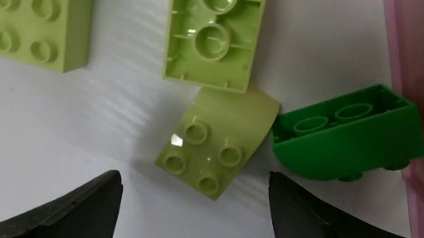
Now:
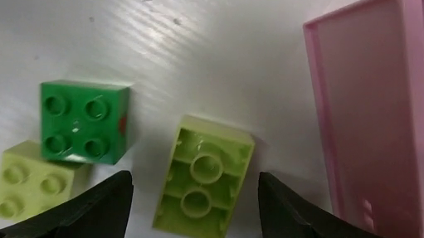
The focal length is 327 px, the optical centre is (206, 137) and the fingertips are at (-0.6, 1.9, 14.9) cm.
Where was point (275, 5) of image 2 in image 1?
out of view
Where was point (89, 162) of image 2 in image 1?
out of view
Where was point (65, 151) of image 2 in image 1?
out of view
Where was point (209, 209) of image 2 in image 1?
[226, 49]
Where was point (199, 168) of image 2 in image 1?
out of view
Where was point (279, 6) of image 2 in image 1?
out of view
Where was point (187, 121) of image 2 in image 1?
out of view
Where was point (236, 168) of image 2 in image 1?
out of view
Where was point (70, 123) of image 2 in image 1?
out of view
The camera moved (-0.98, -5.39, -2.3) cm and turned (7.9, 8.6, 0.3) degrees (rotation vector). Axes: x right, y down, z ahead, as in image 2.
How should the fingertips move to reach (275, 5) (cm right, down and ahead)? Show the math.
Match in image 1: out of view, so can't triangulate
Depth by eye: about 13.7 cm
Right of the camera = (x - centre x) * depth / focal length = (275 - 206) * 13.7 / 327 = 2.9 cm
Down from the camera = (y - centre y) * depth / focal length = (5 - 137) * 13.7 / 327 = -5.5 cm
Offset = (right, down, depth) - fingertips = (2.9, -5.5, 13.7) - (-0.6, 1.9, 14.9) = (3.5, -7.4, -1.2) cm
Would closing now pinch that exact spot? no
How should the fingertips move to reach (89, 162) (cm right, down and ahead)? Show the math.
Match in image 1: out of view, so can't triangulate
Depth by eye: about 13.4 cm
Right of the camera = (x - centre x) * depth / focal length = (89 - 206) * 13.4 / 327 = -4.8 cm
Down from the camera = (y - centre y) * depth / focal length = (162 - 137) * 13.4 / 327 = 1.0 cm
Offset = (right, down, depth) - fingertips = (-4.8, 1.0, 13.4) - (-0.6, 1.9, 14.9) = (-4.2, -0.9, -1.5) cm
Would closing now pinch that exact spot? maybe
